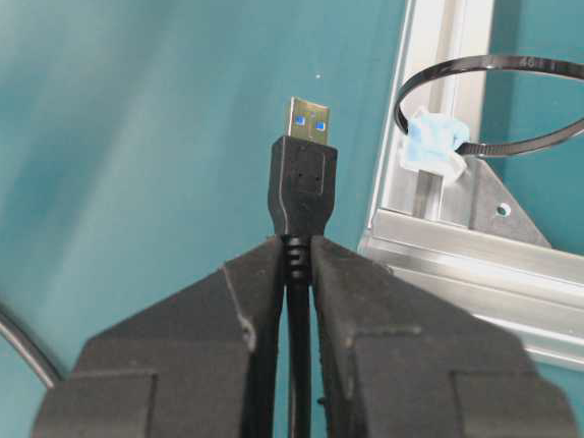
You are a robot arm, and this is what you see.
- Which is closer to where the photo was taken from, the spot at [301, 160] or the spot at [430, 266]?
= spot at [301, 160]
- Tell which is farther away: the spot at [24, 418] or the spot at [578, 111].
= spot at [578, 111]
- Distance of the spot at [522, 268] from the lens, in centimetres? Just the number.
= 20.7
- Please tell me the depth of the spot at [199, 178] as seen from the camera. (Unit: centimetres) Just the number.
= 23.9
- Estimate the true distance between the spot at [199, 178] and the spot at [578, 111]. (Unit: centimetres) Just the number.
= 15.2
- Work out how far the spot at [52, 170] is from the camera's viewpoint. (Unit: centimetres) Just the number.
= 23.5
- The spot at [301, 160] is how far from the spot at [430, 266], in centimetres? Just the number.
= 6.3
